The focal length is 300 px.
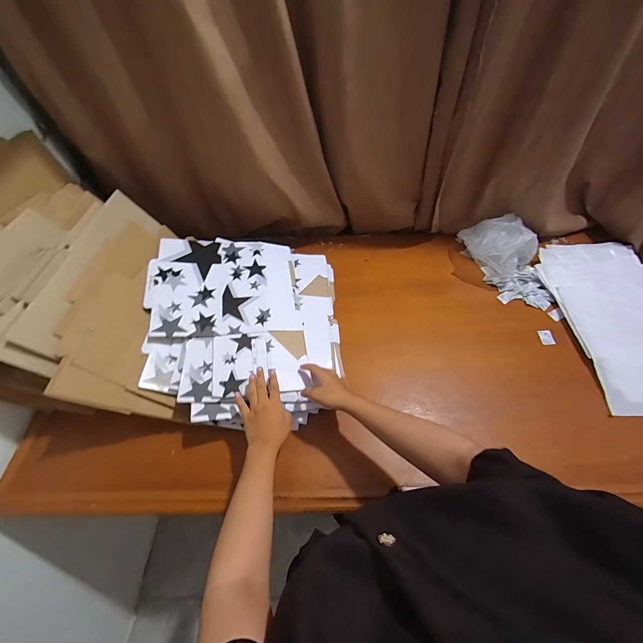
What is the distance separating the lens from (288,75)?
594 mm

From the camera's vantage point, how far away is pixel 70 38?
0.567 metres

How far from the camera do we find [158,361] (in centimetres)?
63.7

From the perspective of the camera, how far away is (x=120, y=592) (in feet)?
3.361

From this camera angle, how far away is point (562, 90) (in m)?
0.590

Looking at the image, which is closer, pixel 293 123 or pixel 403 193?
pixel 293 123

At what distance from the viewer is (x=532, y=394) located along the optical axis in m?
0.661

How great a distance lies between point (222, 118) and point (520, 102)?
626 mm

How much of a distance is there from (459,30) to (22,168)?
0.926 metres

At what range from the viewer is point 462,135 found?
2.255ft

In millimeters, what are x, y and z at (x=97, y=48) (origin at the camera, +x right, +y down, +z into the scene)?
(-424, -518, 575)

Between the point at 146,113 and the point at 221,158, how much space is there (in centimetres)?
17.2

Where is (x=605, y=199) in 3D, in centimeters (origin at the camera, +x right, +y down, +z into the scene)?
(78.4, -33.7, 83.8)

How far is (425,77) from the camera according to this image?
2.019 feet

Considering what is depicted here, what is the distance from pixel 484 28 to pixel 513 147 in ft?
0.900

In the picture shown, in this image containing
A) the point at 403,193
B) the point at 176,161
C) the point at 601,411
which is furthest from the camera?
the point at 403,193

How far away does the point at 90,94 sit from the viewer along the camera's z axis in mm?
647

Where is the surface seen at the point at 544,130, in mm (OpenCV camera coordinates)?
(486, -416, 661)

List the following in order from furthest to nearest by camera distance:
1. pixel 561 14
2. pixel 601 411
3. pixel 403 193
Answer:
pixel 403 193 > pixel 601 411 > pixel 561 14

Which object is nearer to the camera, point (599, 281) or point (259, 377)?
point (259, 377)

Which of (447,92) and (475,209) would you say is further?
(475,209)

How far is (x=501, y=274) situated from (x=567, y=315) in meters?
0.181

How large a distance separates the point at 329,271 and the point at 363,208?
0.753 feet
